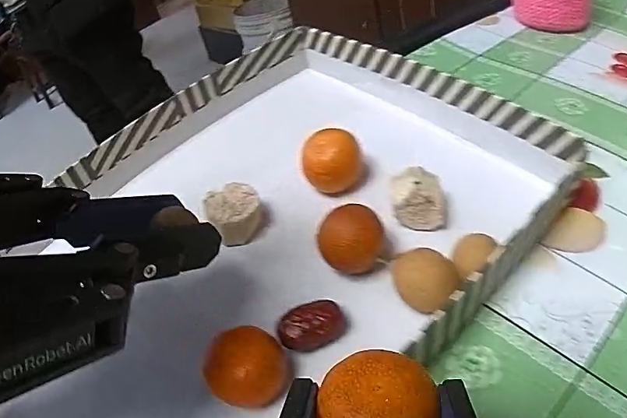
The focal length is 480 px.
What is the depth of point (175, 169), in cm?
28.3
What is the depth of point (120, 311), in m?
0.117
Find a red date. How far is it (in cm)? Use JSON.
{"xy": [311, 325], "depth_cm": 19.2}
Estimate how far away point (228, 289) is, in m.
0.223
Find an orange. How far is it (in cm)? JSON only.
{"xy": [376, 399], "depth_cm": 10.5}
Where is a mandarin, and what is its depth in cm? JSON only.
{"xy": [332, 167], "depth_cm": 23.8}
